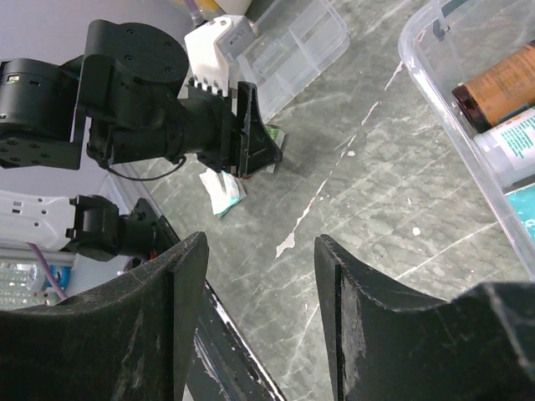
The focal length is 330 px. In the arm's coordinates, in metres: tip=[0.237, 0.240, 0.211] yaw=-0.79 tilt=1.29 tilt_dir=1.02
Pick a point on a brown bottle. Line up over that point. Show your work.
Brown bottle: at (500, 92)
Spot straight below the gripper: (414, 270)
Gap right in the picture ≈ 0.094 m
Gap up in the picture ≈ 0.121 m
Picture right, in the arm's axes = (cos(yaw), sin(yaw)) = (cos(-0.79), sin(-0.79)) = (0.704, -0.710)
Picture up, in the arm's axes = (-sin(yaw), cos(yaw)) = (0.710, 0.704)
Move = gap right · picture right + gap up · picture up = 0.094 · (0.704, -0.710) + 0.121 · (0.710, 0.704) = (0.152, 0.018) m
New position = tip + move = (0.237, 0.240) + (0.152, 0.018) = (0.389, 0.258) m
Distance to move = √(0.152² + 0.018²) = 0.153 m
Lined up to begin with (within 0.02 m)? 0.153 ≥ 0.02, so no
